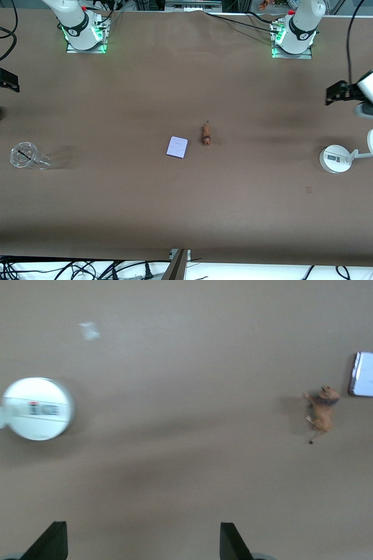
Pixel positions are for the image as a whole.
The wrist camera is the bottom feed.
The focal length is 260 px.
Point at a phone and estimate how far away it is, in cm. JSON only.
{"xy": [363, 374], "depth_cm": 52.7}
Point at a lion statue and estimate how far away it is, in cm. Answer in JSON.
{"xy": [321, 412], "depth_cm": 53.9}
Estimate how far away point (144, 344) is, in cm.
49.7
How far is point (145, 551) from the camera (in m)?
0.595
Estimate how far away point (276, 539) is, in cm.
60.8
